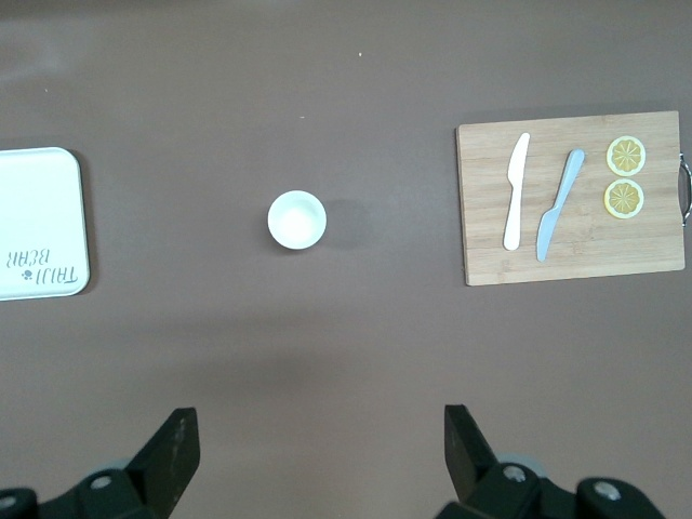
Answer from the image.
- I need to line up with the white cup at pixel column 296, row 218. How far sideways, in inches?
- left by 2.2 inches
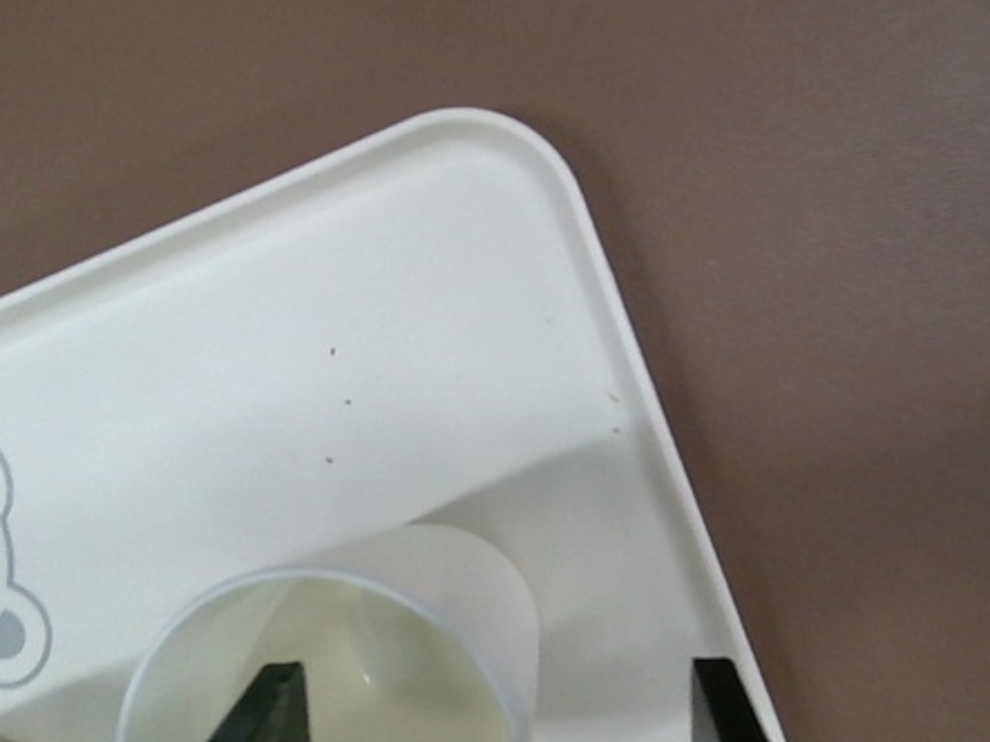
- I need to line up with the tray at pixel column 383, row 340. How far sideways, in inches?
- left by 1.4 inches
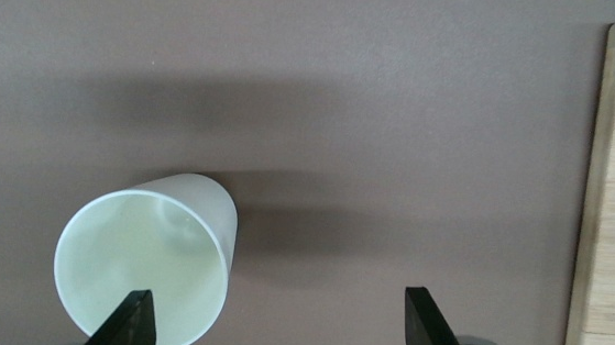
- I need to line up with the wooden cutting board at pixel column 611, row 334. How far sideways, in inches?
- right by 7.5 inches
